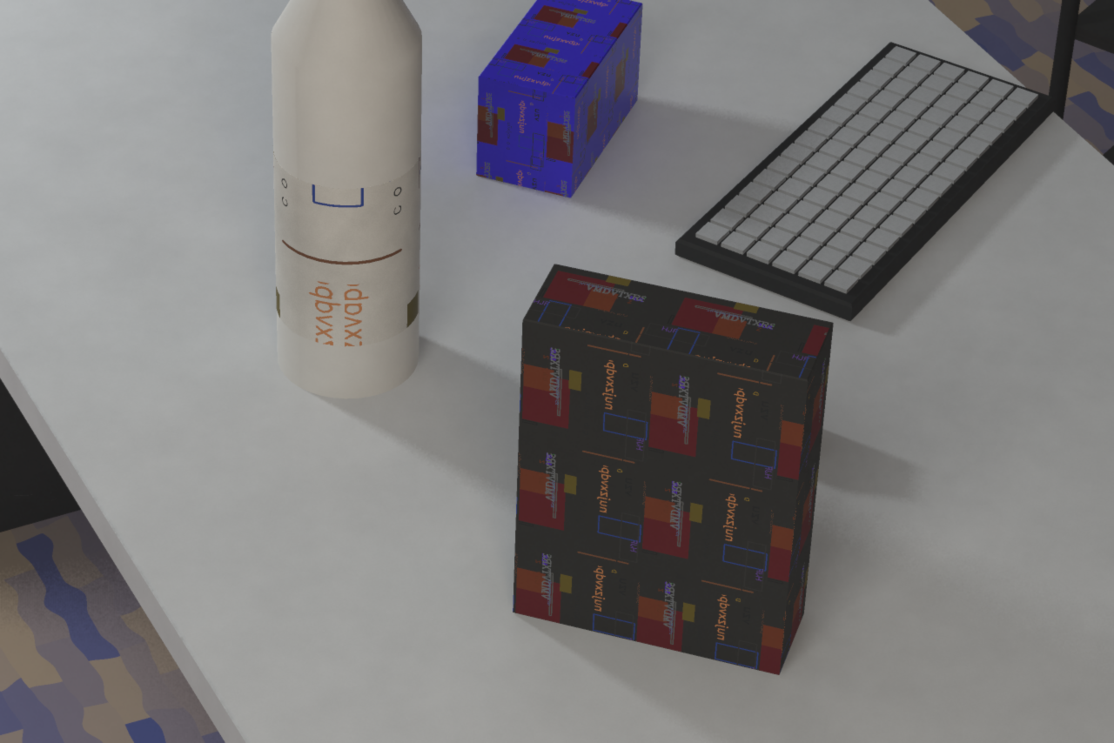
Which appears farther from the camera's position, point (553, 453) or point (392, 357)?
point (392, 357)

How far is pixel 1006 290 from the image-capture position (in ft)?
7.234

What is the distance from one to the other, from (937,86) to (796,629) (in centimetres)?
57.3

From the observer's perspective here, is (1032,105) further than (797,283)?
Yes

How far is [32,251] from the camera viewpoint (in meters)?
2.203

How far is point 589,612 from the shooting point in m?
1.917

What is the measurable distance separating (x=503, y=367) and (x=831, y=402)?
20.5 cm

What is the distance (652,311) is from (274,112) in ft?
1.006

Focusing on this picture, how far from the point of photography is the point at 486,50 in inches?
95.22

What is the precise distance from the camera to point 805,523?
1.874 meters

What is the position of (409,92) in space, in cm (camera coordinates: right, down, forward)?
(-8.6, -16.2, 198.1)

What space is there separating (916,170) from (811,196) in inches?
3.17

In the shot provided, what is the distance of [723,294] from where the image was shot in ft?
7.187

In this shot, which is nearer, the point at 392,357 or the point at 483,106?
the point at 392,357

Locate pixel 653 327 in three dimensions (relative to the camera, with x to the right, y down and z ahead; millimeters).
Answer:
(51, -23, 1809)

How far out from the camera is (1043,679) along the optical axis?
1.906m

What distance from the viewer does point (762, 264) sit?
219.5cm
